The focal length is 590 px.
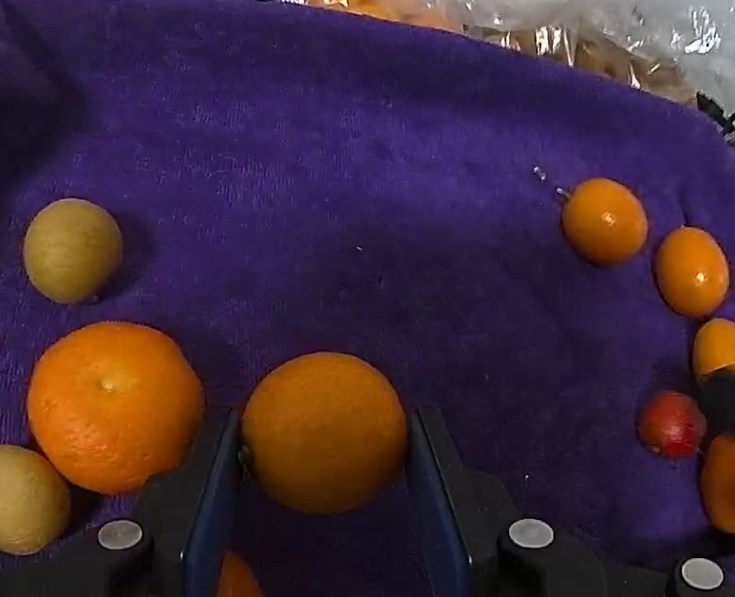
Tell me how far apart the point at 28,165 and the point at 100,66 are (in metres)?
0.044

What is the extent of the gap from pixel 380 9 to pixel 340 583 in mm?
197

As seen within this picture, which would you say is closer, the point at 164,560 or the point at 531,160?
the point at 164,560

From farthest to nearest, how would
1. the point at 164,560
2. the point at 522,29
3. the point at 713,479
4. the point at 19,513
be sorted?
the point at 522,29, the point at 713,479, the point at 19,513, the point at 164,560

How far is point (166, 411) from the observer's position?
11.7 centimetres

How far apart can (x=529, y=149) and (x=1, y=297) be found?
20.4cm

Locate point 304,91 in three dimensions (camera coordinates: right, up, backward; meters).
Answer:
(-0.022, 0.075, -0.202)

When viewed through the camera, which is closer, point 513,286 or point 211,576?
point 211,576

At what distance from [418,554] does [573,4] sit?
0.758 ft

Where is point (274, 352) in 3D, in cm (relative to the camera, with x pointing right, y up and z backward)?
(-2.5, -1.5, -15.8)

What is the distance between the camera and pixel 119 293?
150 millimetres

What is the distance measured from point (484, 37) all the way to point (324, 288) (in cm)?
13.4

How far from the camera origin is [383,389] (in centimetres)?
11.6

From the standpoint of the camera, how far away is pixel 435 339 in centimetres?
17.6

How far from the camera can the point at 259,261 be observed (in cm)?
16.9

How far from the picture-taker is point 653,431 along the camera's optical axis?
18.0 cm

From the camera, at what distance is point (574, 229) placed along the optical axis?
20.7 centimetres

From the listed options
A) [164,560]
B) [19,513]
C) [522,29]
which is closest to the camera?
[164,560]

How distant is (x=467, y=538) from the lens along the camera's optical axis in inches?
3.10

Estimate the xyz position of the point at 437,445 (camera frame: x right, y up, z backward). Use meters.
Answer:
(0.013, -0.027, -0.103)

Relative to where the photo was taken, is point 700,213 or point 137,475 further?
point 700,213

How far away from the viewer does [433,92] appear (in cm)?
21.6

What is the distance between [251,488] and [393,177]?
4.62 inches
